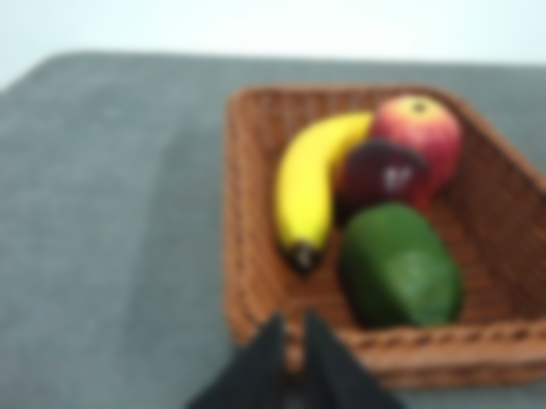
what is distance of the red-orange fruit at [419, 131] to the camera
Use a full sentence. From where the picture was taken, the red-orange fruit at [419, 131] is about 0.341 m away.
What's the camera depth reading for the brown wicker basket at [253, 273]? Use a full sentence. From the viewpoint of this photo, the brown wicker basket at [253, 273] is 0.232 m away.
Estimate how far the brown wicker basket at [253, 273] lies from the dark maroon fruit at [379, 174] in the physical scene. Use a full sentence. The estimated distance from the brown wicker basket at [253, 273] to the dark maroon fruit at [379, 174] is 0.116 m.
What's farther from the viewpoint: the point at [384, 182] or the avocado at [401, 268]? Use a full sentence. Depth comparison of the point at [384, 182] and the avocado at [401, 268]: the farther is the point at [384, 182].
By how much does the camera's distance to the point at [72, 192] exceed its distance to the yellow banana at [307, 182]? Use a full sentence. The additional distance from the camera to the point at [72, 192], beyond the yellow banana at [307, 182], is 0.088 m.
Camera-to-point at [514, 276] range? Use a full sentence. The z-distance from the camera to the point at [514, 276] is 0.292 m.
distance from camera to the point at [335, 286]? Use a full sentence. The distance from the camera to the point at [335, 286] is 0.300 m.
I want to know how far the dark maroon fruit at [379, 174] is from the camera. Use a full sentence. Seen from the camera, the dark maroon fruit at [379, 174] lies at a depth of 0.305 m.
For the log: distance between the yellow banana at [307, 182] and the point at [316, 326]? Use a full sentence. The yellow banana at [307, 182] and the point at [316, 326] sit about 0.212 m from each other.
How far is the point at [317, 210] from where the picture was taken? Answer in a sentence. The camera's distance to the point at [317, 210] comes out to 0.298 m.
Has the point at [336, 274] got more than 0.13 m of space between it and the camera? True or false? true
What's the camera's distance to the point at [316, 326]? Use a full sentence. The point at [316, 326] lies at roughly 0.110 m from the camera.
